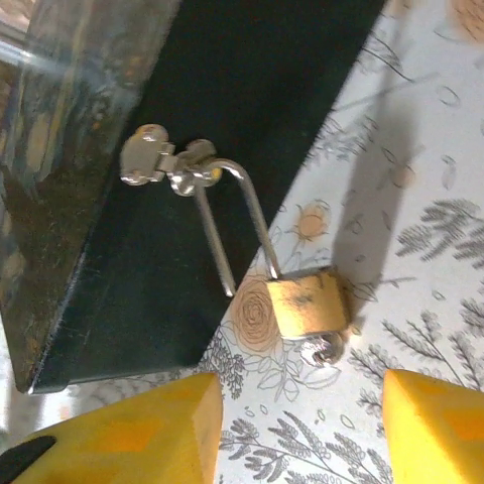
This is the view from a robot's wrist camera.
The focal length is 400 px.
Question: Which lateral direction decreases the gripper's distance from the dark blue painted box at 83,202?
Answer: left

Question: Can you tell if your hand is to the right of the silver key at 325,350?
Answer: Nope

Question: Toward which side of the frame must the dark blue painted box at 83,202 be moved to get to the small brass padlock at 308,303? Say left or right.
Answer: right

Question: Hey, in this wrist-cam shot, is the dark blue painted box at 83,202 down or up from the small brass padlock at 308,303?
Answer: up

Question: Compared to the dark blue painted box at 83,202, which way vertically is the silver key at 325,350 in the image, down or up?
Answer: down

